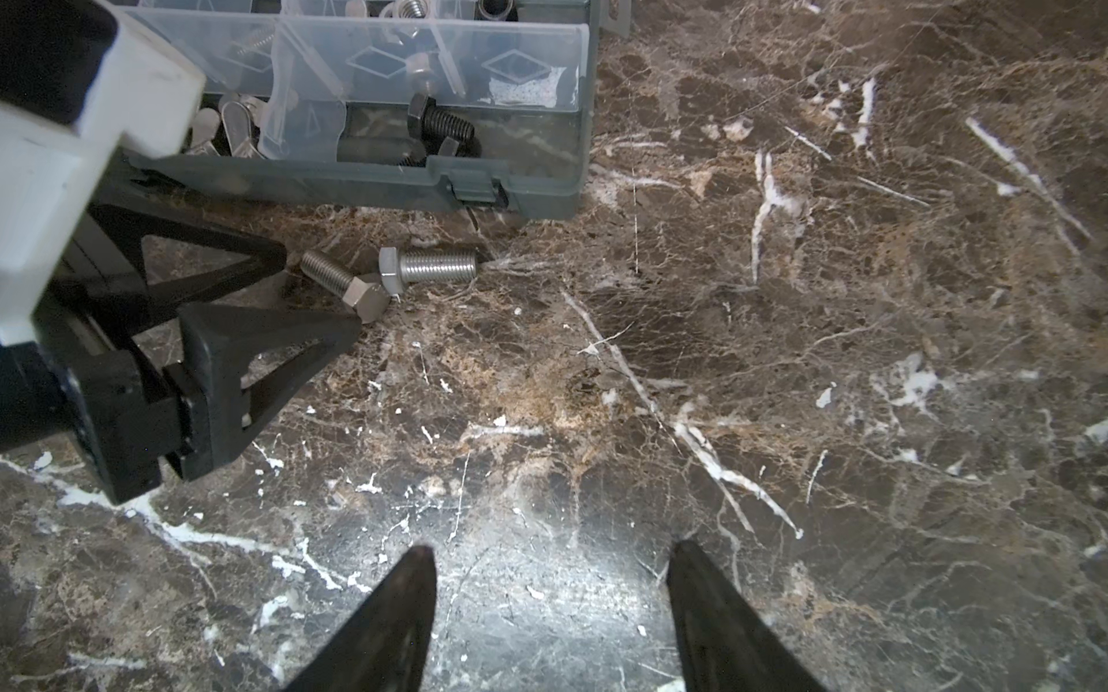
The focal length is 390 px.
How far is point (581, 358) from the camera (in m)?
0.217
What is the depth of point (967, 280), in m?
0.208
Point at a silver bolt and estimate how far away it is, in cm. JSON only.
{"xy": [405, 267], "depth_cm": 20.9}
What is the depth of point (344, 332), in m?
0.195
